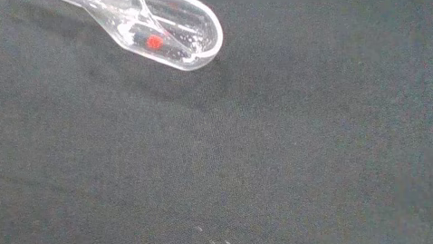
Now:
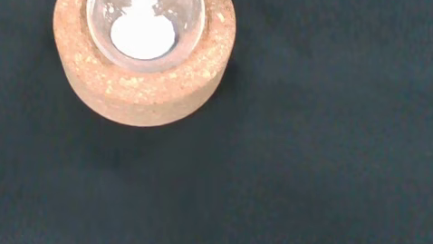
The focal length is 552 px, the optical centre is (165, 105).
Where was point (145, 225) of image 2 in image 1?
out of view
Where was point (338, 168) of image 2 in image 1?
out of view
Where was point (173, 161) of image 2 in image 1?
out of view
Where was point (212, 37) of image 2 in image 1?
out of view
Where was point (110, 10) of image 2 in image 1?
out of view
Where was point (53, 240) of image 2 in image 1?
out of view
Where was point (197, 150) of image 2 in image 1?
out of view
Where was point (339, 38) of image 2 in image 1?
out of view
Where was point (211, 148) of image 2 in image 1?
out of view
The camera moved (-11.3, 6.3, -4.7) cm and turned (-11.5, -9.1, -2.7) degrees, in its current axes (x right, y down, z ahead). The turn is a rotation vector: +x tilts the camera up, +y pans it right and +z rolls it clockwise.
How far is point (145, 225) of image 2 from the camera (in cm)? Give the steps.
Same point in image 1: out of view, so can't triangulate
Estimated depth ~ 23.6 cm
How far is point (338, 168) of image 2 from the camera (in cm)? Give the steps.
Same point in image 1: out of view, so can't triangulate
Estimated depth ~ 25.0 cm
